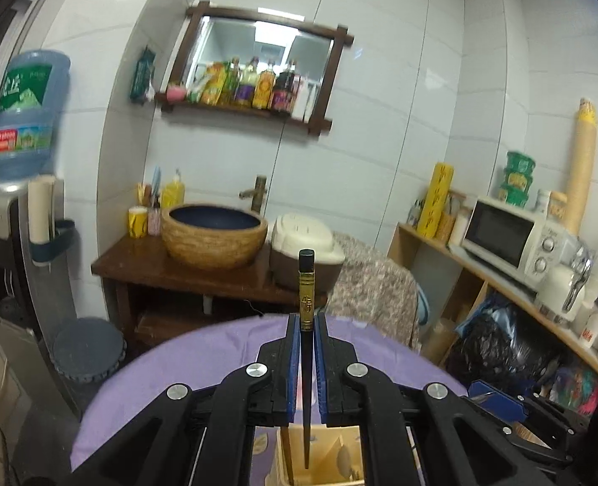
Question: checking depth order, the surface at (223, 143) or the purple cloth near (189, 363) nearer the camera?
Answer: Should be the purple cloth near (189, 363).

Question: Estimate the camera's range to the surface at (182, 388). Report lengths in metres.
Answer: Roughly 0.06 m.

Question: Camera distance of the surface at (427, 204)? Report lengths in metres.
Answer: 1.10 m.

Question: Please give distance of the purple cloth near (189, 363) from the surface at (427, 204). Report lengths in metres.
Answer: Best guess: 1.14 m.

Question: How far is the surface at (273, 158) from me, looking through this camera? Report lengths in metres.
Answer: I'd estimate 1.09 m.

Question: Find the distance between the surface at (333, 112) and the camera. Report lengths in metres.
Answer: Somewhere near 1.06 m.

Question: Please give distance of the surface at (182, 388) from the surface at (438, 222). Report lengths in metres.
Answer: That's roughly 1.27 m.

